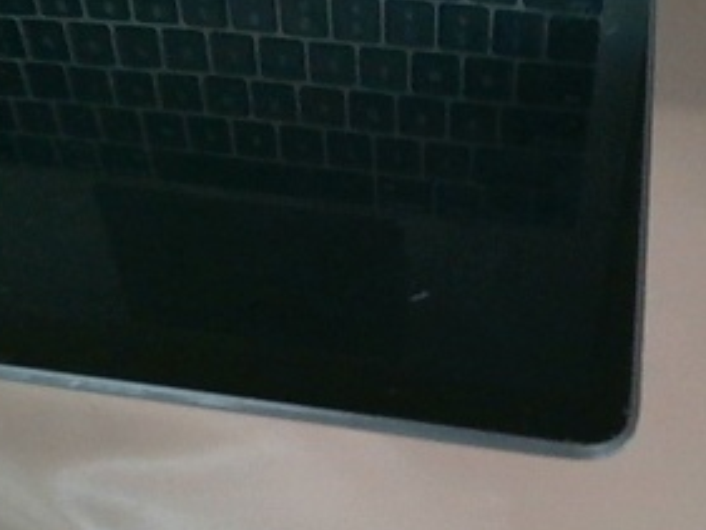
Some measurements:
Query: Along the viewing direction, how far away is the point at (x=106, y=36) (millimeters)? A rough figure will do.
Result: approximately 275 millimetres
Query: Q: distance between the screen seen at (x=219, y=149) and the point at (x=553, y=423) (millimeters)? A rough figure will do.
Result: approximately 108 millimetres
Query: Need to know if the point at (x=553, y=423) is further from the camera than the screen seen at (x=219, y=149). (yes/no)
Result: no
